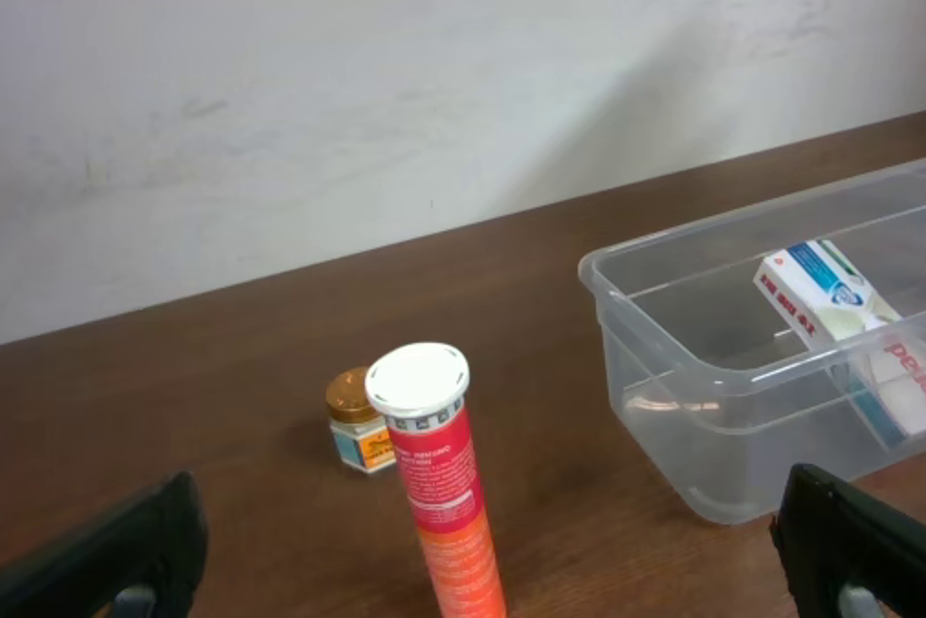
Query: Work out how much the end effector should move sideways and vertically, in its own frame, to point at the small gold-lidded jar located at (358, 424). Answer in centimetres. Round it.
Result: Left 8cm, down 14cm
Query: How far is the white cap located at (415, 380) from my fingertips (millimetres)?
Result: 92mm
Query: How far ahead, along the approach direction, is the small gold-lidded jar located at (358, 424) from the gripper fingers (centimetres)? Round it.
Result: 19cm
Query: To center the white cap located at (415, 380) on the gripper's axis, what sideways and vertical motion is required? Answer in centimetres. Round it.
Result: Left 2cm, down 3cm
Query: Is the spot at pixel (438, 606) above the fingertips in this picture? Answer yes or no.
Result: No
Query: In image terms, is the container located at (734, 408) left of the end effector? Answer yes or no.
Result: No
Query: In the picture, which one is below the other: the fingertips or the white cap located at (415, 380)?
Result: The fingertips
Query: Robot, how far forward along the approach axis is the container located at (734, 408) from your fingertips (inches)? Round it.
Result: 5in
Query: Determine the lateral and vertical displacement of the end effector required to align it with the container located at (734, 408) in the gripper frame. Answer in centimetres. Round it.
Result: Right 10cm, down 8cm
